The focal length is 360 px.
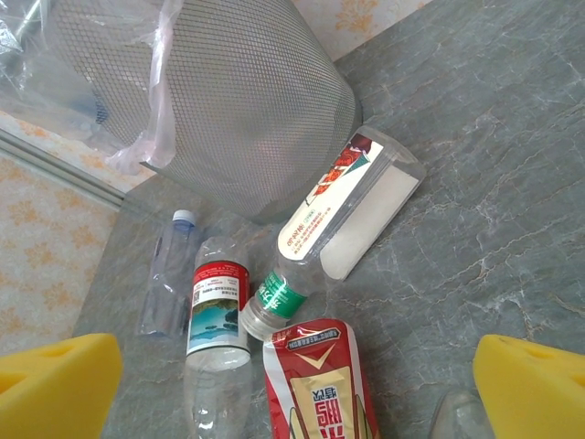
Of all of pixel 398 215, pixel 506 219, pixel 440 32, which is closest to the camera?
pixel 506 219

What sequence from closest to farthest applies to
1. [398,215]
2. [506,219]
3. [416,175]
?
[506,219] < [416,175] < [398,215]

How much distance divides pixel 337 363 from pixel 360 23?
0.420 m

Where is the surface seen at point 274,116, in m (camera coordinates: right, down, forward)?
(-0.020, -0.091, 0.327)

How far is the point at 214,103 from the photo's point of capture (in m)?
0.296

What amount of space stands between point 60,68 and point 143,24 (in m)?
0.060

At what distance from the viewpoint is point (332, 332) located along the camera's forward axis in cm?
24.5

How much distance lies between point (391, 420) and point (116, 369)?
0.704 feet

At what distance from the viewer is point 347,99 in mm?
390

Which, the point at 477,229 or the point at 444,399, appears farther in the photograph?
the point at 477,229

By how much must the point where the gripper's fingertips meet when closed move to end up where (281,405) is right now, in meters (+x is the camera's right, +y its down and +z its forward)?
(-0.010, 0.085, 0.133)

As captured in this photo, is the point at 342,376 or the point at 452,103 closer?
the point at 342,376

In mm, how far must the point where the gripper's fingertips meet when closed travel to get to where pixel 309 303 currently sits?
249

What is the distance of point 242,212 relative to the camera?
16.59 inches

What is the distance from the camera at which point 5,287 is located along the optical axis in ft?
2.277

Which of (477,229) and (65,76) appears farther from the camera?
(477,229)

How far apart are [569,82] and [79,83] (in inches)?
14.06

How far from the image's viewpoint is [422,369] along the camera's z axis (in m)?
0.247

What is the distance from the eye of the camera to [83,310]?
703 mm

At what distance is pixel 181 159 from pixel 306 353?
200 mm

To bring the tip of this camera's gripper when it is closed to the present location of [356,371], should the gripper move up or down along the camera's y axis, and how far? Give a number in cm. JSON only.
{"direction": "down", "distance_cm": 6.7}

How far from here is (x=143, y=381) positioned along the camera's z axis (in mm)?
458

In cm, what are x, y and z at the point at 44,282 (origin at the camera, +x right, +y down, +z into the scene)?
(-53.1, 13.8, 74.5)

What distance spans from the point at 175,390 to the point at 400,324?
284mm

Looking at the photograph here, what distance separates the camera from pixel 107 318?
2.009 feet

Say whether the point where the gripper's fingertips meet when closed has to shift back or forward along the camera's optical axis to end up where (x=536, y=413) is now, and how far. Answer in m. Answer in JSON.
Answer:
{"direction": "back", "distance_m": 0.022}

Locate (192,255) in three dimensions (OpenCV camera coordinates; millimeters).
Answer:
(-146, 55, 501)
